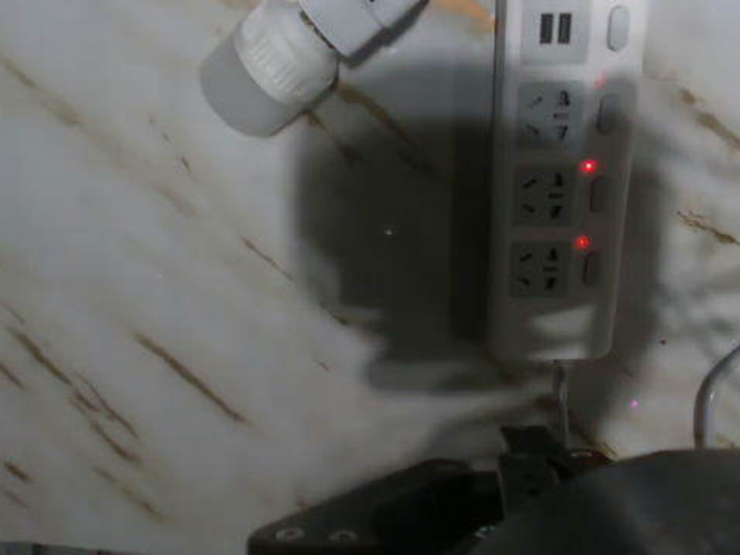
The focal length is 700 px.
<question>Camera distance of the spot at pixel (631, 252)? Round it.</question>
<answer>0.41 meters.</answer>
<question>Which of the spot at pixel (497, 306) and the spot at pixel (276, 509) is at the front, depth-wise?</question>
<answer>The spot at pixel (497, 306).</answer>
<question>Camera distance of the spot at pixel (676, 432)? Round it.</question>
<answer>0.45 meters.</answer>
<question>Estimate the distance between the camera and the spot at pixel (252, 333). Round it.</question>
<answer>0.44 meters.</answer>
